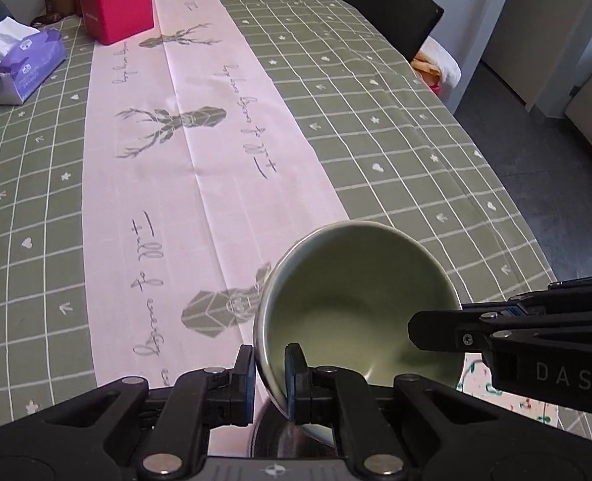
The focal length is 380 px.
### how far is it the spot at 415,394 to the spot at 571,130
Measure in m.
2.986

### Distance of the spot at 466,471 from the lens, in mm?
52

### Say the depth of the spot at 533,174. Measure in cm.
178.3

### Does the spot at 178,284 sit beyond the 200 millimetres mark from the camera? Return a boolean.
True

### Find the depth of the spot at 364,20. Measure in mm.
787

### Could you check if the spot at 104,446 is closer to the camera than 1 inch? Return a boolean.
False

